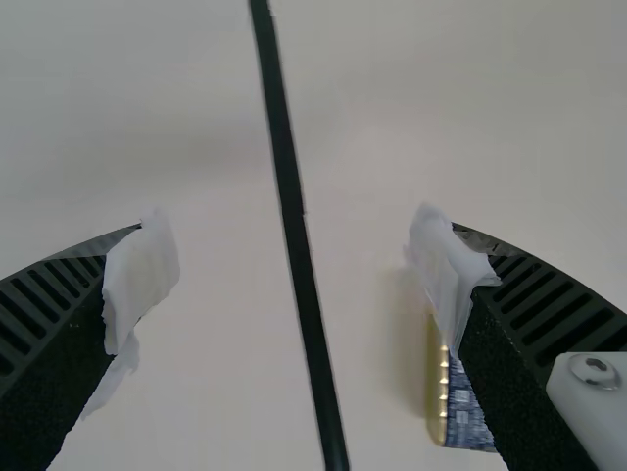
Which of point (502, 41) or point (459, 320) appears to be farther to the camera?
point (502, 41)

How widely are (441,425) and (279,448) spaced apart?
0.395 ft

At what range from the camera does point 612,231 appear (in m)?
0.295

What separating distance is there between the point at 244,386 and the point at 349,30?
1.006ft

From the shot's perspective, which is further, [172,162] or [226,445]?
[172,162]

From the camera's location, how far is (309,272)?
0.304 meters

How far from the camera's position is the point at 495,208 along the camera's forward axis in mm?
306

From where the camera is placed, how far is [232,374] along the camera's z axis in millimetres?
297

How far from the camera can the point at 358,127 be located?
1.047ft

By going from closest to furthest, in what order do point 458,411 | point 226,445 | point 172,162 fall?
point 458,411, point 226,445, point 172,162

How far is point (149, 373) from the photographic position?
0.299m

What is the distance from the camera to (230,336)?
30.1 centimetres

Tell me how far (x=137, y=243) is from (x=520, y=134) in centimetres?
31.7

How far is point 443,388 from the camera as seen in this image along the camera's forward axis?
26.7 centimetres

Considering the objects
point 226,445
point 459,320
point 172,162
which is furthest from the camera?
point 172,162

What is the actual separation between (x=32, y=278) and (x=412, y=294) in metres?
0.262

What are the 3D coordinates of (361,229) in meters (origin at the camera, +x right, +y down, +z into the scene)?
(0.037, -0.005, 0.307)

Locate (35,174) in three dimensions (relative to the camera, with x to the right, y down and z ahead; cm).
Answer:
(-23.6, -5.1, 32.2)

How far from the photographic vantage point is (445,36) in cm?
32.7

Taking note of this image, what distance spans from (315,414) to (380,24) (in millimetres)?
327

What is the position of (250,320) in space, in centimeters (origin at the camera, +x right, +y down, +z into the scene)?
(-5.0, 6.7, 30.2)

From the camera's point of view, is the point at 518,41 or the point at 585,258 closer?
the point at 585,258

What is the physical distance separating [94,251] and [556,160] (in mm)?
336
